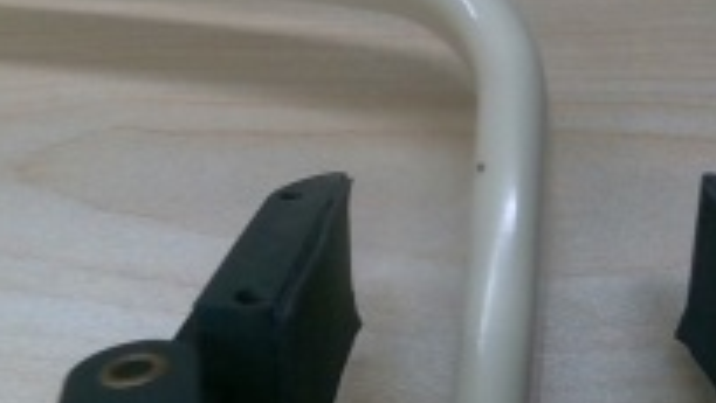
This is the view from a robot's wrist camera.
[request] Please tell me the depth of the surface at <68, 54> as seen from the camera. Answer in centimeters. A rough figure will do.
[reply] around 15cm
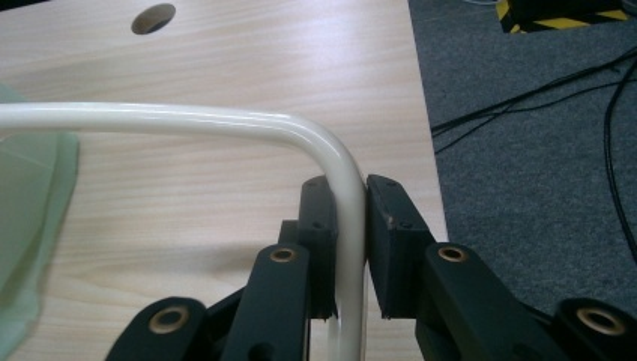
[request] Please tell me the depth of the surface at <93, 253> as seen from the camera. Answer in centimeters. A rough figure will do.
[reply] around 21cm
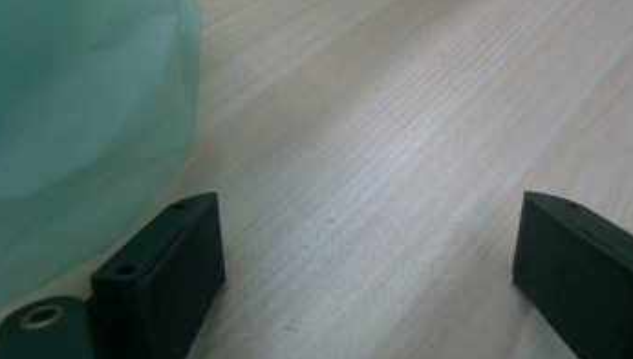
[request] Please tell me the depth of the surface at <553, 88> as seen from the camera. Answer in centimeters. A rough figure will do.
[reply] around 13cm
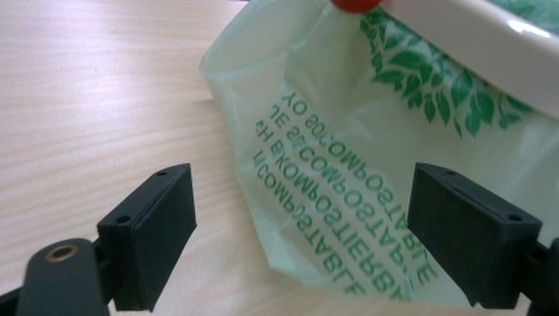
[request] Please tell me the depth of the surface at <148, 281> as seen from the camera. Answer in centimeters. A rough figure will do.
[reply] around 7cm
